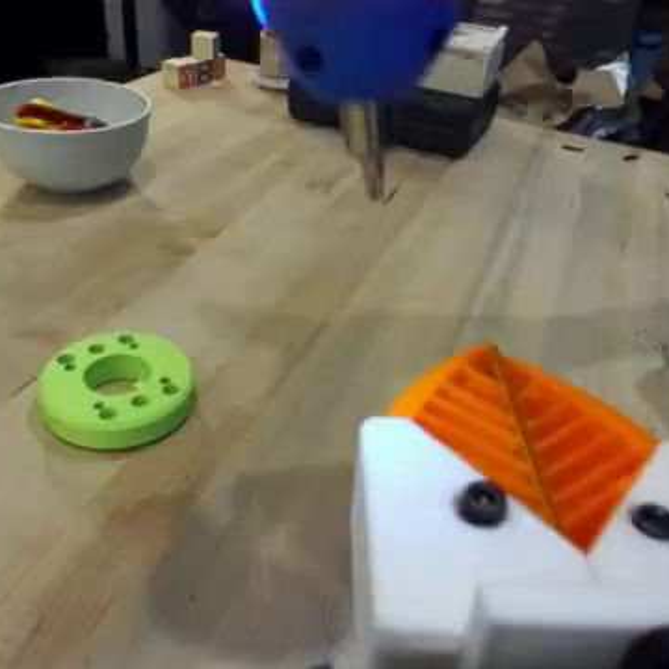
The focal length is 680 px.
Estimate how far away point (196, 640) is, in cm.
29.2
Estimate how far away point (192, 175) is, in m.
0.686
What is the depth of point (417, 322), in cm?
50.6
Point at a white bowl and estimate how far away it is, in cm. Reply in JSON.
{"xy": [67, 160], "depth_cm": 57.2}
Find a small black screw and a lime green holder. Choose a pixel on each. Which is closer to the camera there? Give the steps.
Small black screw: pixel (489, 517), depth ~ 10.8 cm
Lime green holder: pixel (118, 380), depth ~ 41.7 cm
Depths: 10.8 < 41.7
Answer: small black screw
